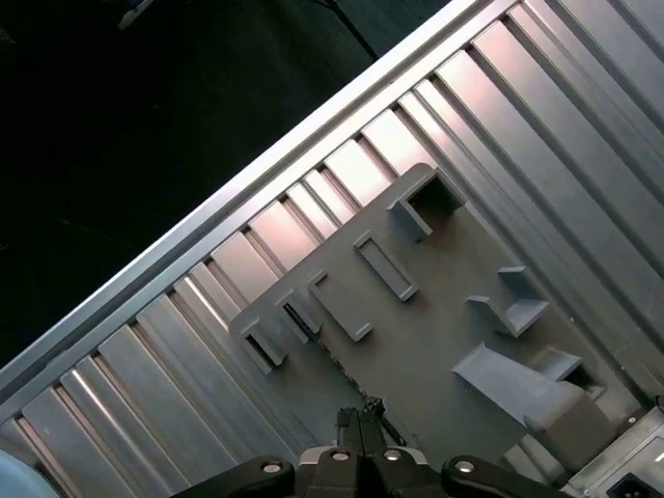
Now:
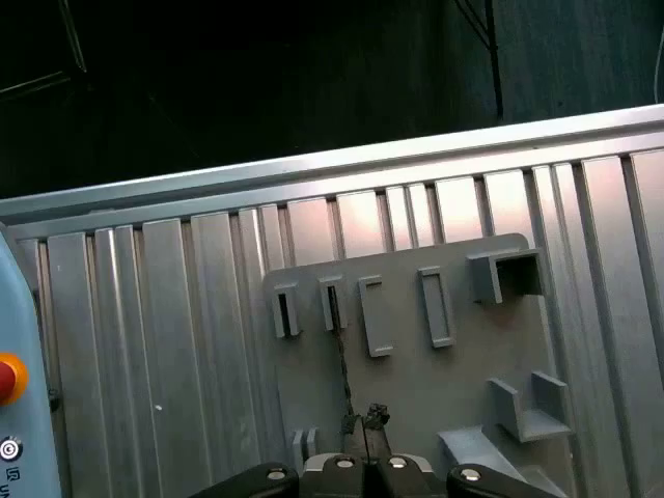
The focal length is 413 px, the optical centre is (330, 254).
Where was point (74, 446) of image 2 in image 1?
out of view
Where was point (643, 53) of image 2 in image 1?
out of view
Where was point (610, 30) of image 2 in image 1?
out of view
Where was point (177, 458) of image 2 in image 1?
out of view
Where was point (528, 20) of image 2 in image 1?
out of view
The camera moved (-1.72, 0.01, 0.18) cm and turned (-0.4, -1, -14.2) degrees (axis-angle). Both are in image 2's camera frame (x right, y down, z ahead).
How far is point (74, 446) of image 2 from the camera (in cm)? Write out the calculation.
Match in image 1: out of view, so can't triangulate
Estimated depth ~ 32.5 cm
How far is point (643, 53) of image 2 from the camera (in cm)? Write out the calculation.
Match in image 1: out of view, so can't triangulate
Estimated depth ~ 115.1 cm
